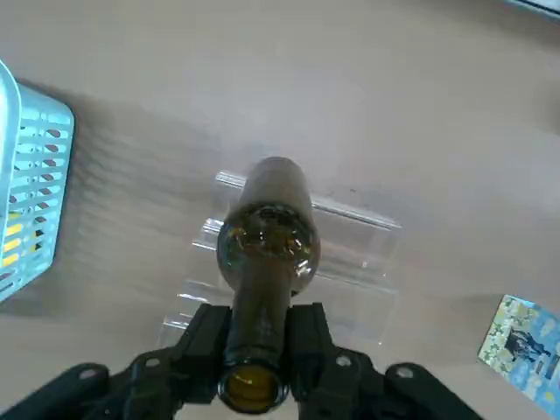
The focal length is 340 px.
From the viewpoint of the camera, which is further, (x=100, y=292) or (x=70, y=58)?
(x=100, y=292)

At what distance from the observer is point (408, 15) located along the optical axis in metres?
0.48

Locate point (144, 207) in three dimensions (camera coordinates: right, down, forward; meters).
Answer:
(-0.207, -0.009, 0.506)

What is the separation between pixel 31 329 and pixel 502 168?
78.6 centimetres

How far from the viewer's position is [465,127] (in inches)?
20.26

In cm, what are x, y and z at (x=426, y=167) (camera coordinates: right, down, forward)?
(22.3, -7.1, 52.2)

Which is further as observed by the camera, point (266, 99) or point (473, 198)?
point (473, 198)

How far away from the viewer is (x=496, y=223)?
544 millimetres

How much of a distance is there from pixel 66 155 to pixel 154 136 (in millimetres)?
124

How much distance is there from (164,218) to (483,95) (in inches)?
20.33

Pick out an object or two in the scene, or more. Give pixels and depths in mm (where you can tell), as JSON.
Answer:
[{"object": "stand", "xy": [363, 241], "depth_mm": 536}, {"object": "held bottle", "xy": [267, 246]}]

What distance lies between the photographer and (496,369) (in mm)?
543

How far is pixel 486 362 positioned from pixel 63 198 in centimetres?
72.6

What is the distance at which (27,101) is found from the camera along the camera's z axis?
36.4 cm

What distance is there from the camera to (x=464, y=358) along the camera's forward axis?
584mm

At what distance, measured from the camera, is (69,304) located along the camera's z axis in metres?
0.53

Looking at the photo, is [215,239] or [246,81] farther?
[215,239]

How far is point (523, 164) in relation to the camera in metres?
0.53
